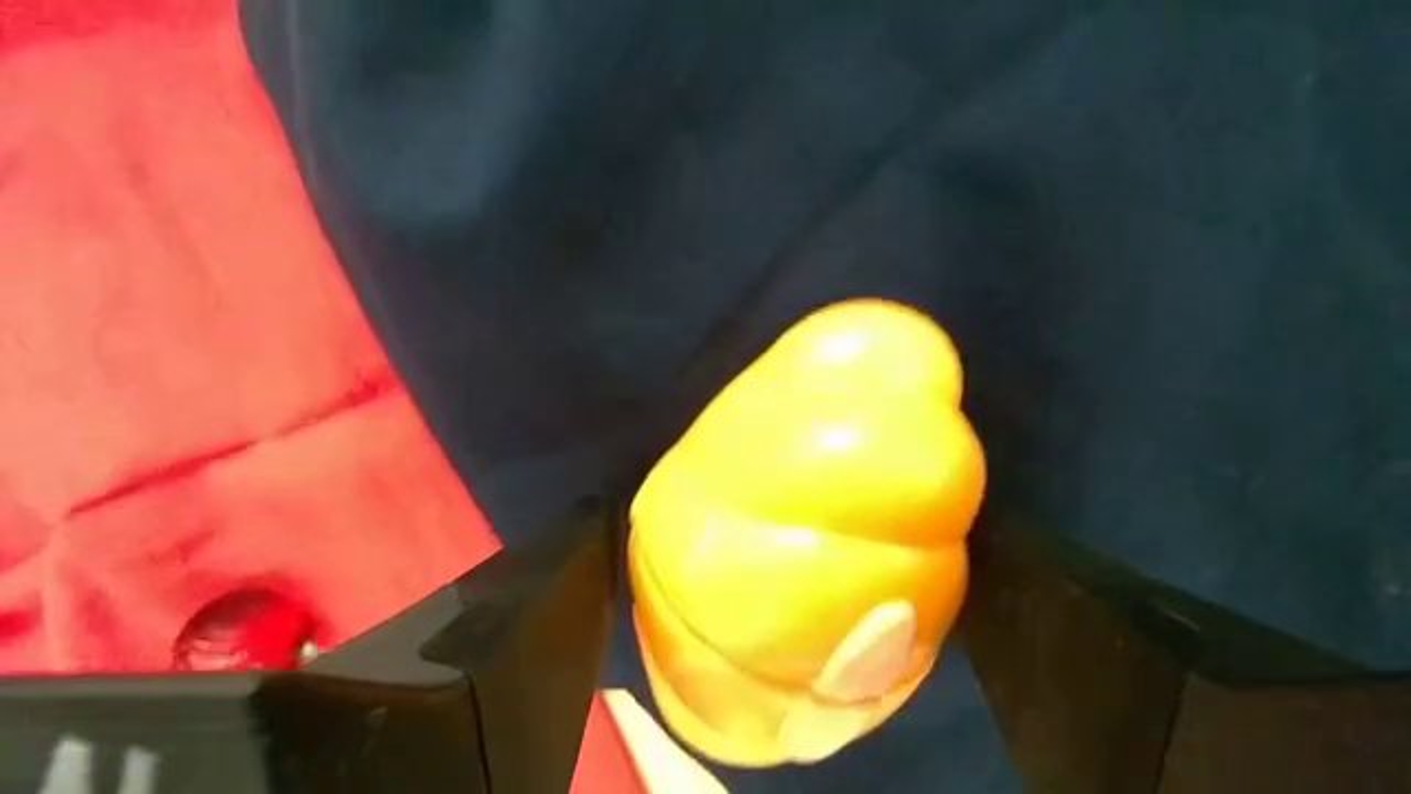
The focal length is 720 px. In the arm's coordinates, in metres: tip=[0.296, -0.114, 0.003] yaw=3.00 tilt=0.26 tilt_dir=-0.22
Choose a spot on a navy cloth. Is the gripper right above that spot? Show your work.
Navy cloth: pixel (620, 175)
Spot straight below the gripper: (789, 518)
Offset right in the picture: about -0.023 m
Offset up in the picture: about 0.049 m
Picture right, in the arm's axes = (cos(yaw), sin(yaw)) = (cos(3.00), sin(3.00)) = (-0.990, 0.141)
Picture up, in the arm's axes = (-sin(yaw), cos(yaw)) = (-0.141, -0.990)
Move = offset right * picture right + offset up * picture up = -0.023 * (-0.990, 0.141) + 0.049 * (-0.141, -0.990) = (0.016, -0.052) m
New position = tip + move = (0.296, -0.114) + (0.016, -0.052) = (0.312, -0.166) m
Length of the move = sqrt(0.016^2 + (-0.052)^2) = 0.054 m
Lined up (within 0.02 m)? 0.054 >= 0.02, so no
